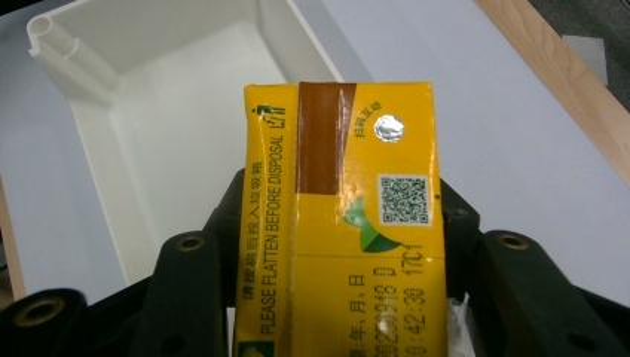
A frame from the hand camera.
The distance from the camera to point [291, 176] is 7.4 cm.
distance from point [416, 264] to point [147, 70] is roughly 34.0 cm
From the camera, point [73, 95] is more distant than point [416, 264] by 21.3 cm.
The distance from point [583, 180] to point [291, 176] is 30.8 cm.
